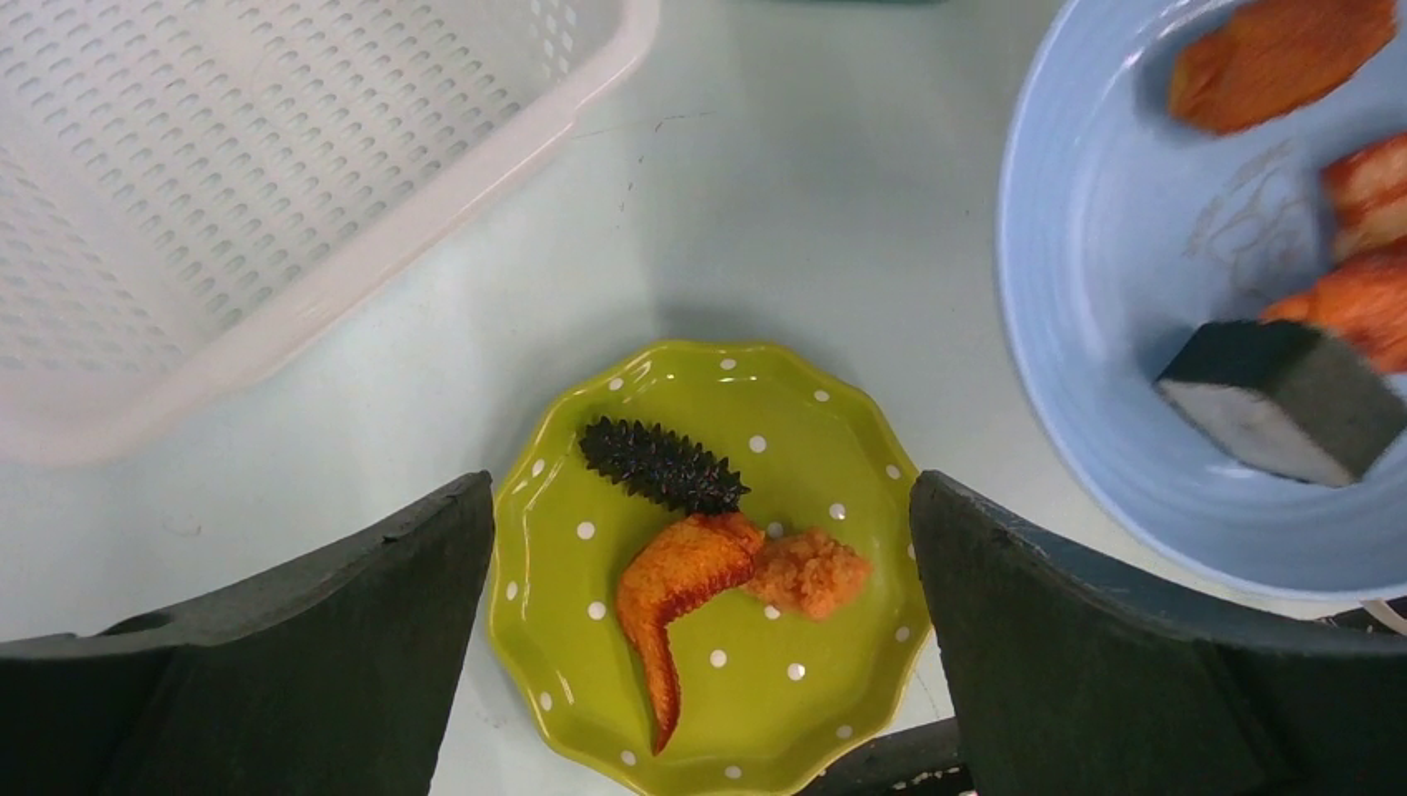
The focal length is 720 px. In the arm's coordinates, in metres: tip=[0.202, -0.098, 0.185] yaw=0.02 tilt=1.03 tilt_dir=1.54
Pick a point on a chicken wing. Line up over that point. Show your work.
Chicken wing: at (691, 564)
Going straight down, the gripper lands at: (672, 502)
Gap right in the picture ≈ 0.007 m
Gap up in the picture ≈ -0.024 m
Picture right, in the arm's axes = (cos(yaw), sin(yaw)) = (cos(0.02), sin(0.02)) = (1.000, 0.020)
Picture up, in the arm's axes = (-sin(yaw), cos(yaw)) = (-0.020, 1.000)
Move = gap right × picture right + gap up × picture up = 0.007 × (1.000, 0.020) + (-0.024) × (-0.020, 1.000) = (0.007, -0.024) m
Target = tip + move = (0.202, -0.098) + (0.007, -0.024) = (0.209, -0.122) m
Distance to move = √(0.007² + (-0.024)²) = 0.025 m
Lined up to begin with (within 0.02 m)? 0.025 ≥ 0.02, so no
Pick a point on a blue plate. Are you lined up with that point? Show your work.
Blue plate: at (1165, 228)
Going straight down, the gripper lands at: (672, 502)
Gap right in the picture ≈ 0.135 m
Gap up in the picture ≈ 0.074 m
Picture right, in the arm's axes = (cos(yaw), sin(yaw)) = (cos(0.02), sin(0.02)) = (1.000, 0.020)
Picture up, in the arm's axes = (-sin(yaw), cos(yaw)) = (-0.020, 1.000)
Move = gap right × picture right + gap up × picture up = 0.135 × (1.000, 0.020) + 0.074 × (-0.020, 1.000) = (0.134, 0.077) m
Target = tip + move = (0.202, -0.098) + (0.134, 0.077) = (0.336, -0.021) m
Distance to move = √(0.134² + 0.077²) = 0.155 m
Lined up (within 0.02 m)? 0.155 ≥ 0.02, so no
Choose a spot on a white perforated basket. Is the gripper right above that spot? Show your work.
White perforated basket: at (256, 141)
Going straight down, the gripper lands at: (672, 502)
Gap right in the picture ≈ -0.193 m
Gap up in the picture ≈ 0.166 m
Picture right, in the arm's axes = (cos(yaw), sin(yaw)) = (cos(0.02), sin(0.02)) = (1.000, 0.020)
Picture up, in the arm's axes = (-sin(yaw), cos(yaw)) = (-0.020, 1.000)
Move = gap right × picture right + gap up × picture up = -0.193 × (1.000, 0.020) + 0.166 × (-0.020, 1.000) = (-0.196, 0.162) m
Target = tip + move = (0.202, -0.098) + (-0.196, 0.162) = (0.006, 0.064) m
Distance to move = √((-0.196)² + 0.162²) = 0.254 m
Lined up (within 0.02 m)? 0.254 ≥ 0.02, so no
